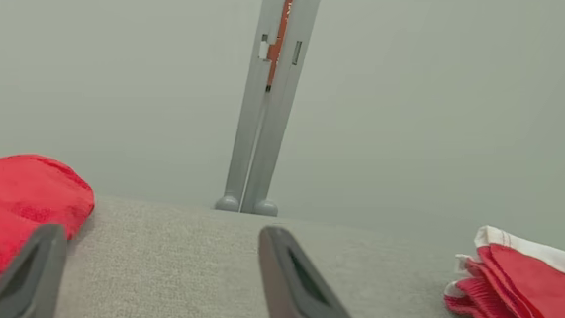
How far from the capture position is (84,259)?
0.33m

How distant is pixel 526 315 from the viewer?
0.33 m

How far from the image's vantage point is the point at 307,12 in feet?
2.45

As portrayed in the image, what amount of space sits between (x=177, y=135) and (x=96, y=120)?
13.0 centimetres

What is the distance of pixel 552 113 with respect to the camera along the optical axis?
2.945 ft

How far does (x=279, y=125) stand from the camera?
79.8 centimetres

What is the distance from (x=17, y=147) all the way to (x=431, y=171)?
2.217ft

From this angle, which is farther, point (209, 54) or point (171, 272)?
point (209, 54)

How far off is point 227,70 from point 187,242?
0.40 meters

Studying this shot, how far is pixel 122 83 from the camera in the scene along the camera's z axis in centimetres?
71.2

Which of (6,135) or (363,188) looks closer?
(6,135)

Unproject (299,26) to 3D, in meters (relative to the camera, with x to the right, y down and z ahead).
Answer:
(0.019, -0.189, 0.752)

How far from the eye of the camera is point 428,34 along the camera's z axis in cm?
80.1

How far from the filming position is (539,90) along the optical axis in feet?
2.88

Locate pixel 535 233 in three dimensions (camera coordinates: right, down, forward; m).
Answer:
(0.434, 0.135, 0.982)

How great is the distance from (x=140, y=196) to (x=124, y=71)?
0.21 m

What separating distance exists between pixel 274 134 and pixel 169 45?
21.5cm

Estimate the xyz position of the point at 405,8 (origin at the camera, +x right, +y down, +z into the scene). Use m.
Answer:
(0.164, -0.209, 0.779)

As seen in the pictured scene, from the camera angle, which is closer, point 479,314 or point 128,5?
point 479,314

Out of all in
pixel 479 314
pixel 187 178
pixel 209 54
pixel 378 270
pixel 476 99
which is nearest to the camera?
pixel 479 314

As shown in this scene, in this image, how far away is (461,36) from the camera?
814 mm

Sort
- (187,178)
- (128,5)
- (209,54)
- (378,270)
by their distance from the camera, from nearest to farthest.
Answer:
(378,270), (128,5), (209,54), (187,178)

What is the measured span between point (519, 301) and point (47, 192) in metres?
0.33
